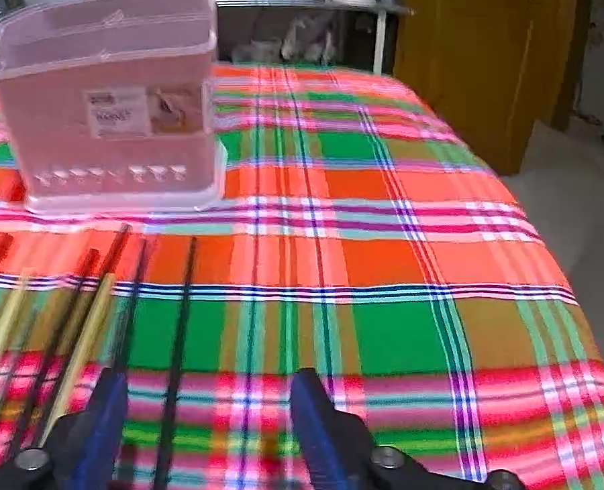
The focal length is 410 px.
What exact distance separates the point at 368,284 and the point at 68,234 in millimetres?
191

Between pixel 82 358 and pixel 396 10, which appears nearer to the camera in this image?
pixel 82 358

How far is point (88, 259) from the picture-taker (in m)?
0.22

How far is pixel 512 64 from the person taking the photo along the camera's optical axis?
5.081 ft

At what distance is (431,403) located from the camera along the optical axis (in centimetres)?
17.3

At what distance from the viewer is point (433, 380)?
0.18 metres

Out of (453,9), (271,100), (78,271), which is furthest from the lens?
(453,9)

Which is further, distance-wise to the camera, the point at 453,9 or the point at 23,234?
the point at 453,9

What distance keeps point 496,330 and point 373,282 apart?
0.246ft

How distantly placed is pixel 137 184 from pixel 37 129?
78 millimetres

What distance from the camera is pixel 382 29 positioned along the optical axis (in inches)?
50.01

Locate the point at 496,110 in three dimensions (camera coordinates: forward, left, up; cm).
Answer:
(168.9, -92.2, 61.2)

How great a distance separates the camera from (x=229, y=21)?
147.7 cm

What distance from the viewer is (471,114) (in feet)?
5.48

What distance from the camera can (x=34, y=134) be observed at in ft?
0.72

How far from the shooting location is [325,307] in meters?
0.21

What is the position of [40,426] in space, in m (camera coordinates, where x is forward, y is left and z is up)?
(0.139, 0.109, -0.079)

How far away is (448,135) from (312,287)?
0.25 metres

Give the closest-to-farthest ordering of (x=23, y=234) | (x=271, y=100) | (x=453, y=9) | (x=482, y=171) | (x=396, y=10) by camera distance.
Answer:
(x=23, y=234), (x=482, y=171), (x=271, y=100), (x=396, y=10), (x=453, y=9)

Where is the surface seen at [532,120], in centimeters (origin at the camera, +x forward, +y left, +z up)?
(178.0, -119.0, 62.4)

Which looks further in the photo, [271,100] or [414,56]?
[414,56]

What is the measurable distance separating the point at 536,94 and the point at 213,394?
82.48 inches

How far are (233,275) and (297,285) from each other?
3.5 centimetres
